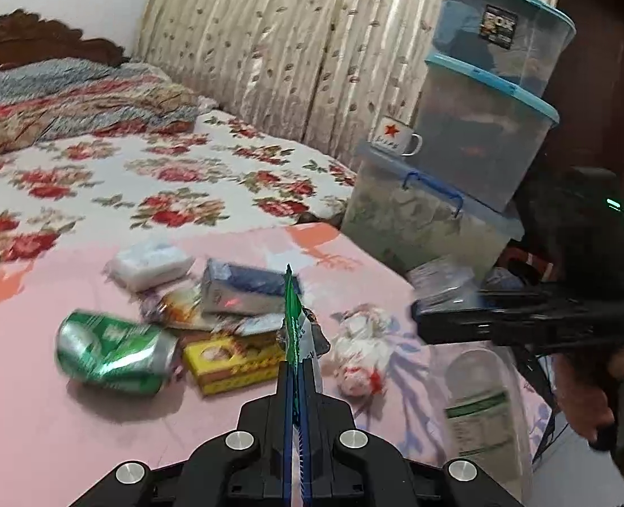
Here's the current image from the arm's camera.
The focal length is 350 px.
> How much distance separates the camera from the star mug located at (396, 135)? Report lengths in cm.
It's roughly 80.6 centimetres from the lens.
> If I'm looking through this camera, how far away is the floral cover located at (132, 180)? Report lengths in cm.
Looks like 87.9 centimetres.
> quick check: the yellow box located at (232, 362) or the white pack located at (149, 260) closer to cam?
The yellow box is nearer.
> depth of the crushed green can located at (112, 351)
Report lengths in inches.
The camera is 9.6 inches from the crushed green can located at (112, 351).
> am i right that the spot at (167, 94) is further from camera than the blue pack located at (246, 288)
Yes.
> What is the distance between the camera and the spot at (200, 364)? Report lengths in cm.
Looks like 29.7 centimetres.
